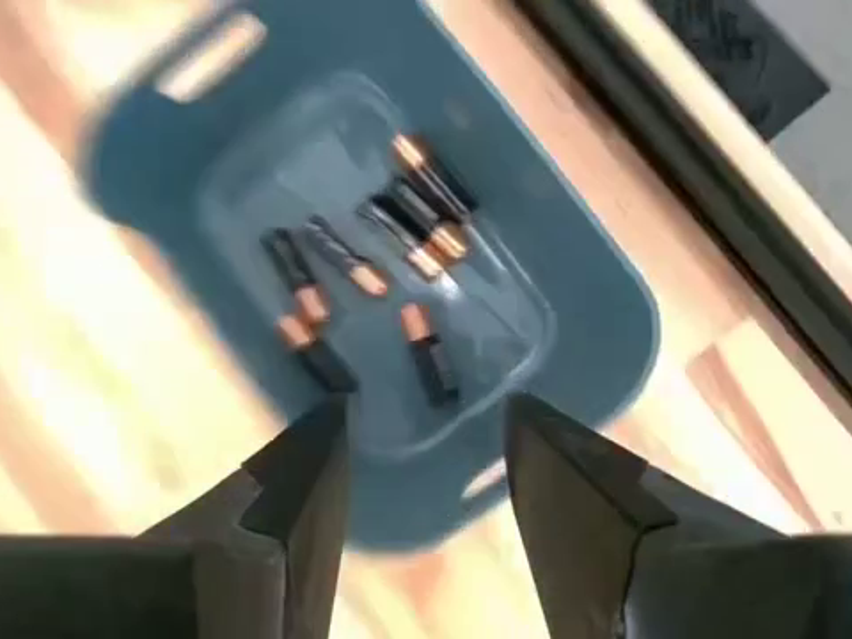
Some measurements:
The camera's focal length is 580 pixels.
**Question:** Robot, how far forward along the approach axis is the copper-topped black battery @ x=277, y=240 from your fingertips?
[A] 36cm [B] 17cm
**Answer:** B

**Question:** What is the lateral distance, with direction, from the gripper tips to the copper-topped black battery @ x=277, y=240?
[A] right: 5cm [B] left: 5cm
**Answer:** B

